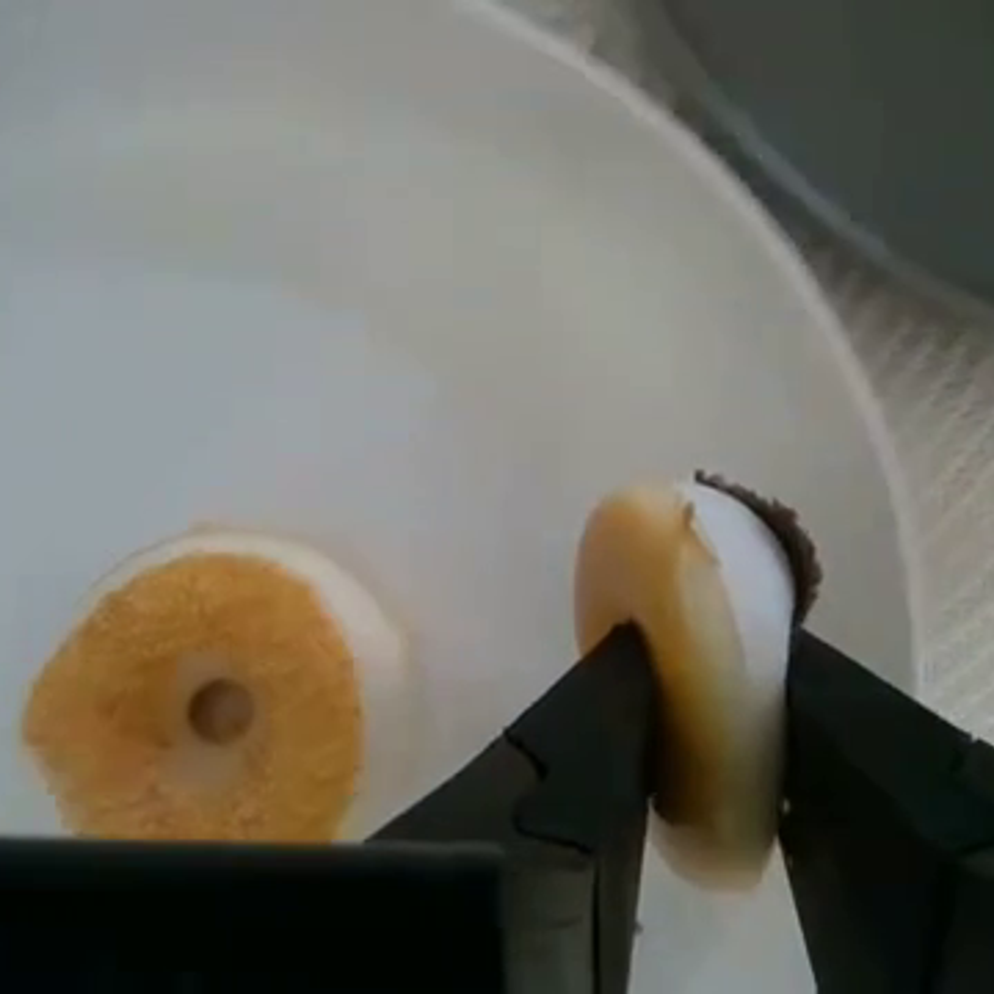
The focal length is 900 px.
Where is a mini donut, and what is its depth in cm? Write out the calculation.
Location: (213, 722)
Edges: (38, 681), (407, 689)
Size in pixels = √((407 − 38)² + (689 − 681)²) = 369 px
True size ≈ 4.7 cm
Depth = focal length × true size / size in pixels = 900 × 4.7 / 369 = 11.5 cm
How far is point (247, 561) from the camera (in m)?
0.112
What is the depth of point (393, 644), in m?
0.133
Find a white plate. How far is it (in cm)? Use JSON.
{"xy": [283, 263], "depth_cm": 13.4}
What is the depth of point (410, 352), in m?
0.137
